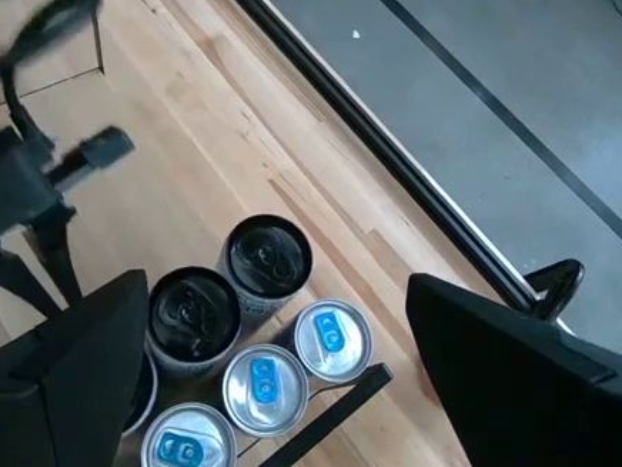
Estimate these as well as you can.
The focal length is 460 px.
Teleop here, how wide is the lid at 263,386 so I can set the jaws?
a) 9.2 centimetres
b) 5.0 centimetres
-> b
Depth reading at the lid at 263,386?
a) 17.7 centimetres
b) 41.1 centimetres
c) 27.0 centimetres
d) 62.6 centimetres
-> c
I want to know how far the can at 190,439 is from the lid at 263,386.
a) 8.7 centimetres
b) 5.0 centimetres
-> b
